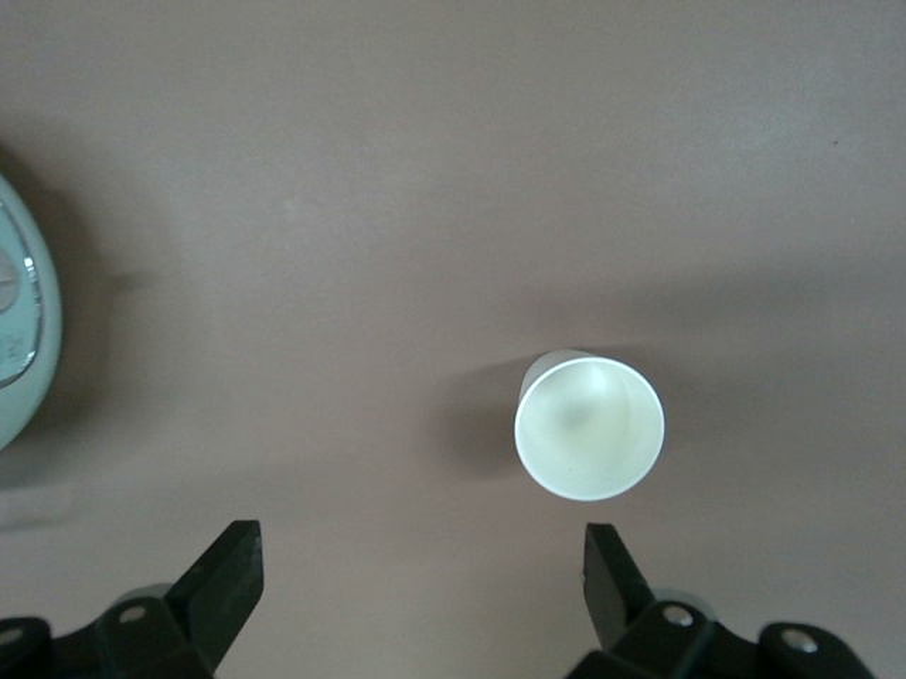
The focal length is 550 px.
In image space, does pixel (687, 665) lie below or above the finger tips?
Below.
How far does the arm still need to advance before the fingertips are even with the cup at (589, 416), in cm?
20.4 cm.
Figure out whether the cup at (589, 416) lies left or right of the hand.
Right.
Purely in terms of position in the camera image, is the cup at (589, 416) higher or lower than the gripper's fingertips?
Higher.
